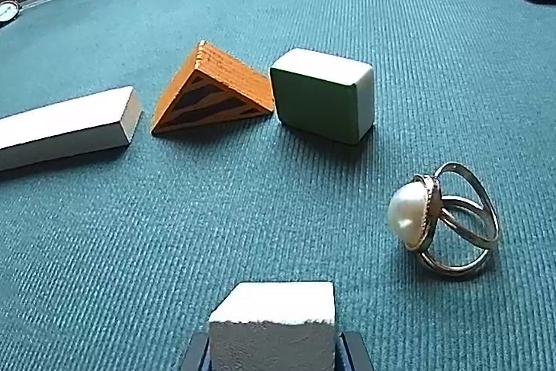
To make space for a caption beside the white bar at pixel (61, 139), away from the green-and-white block at pixel (324, 104), should the image be padded on the right or left edge? Answer in JSON.
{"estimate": "left"}
If the green-and-white block at pixel (324, 104) tows the orange wedge at pixel (213, 89) behind it, which way is the pair heading in the image, right or left? Answer in JSON.
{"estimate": "right"}
If motion from the orange wedge at pixel (213, 89)'s position to the white bar at pixel (61, 139)'s position continued one more equal step, would it end up to the left or right of the white bar at pixel (61, 139)? Answer in JSON.
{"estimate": "left"}
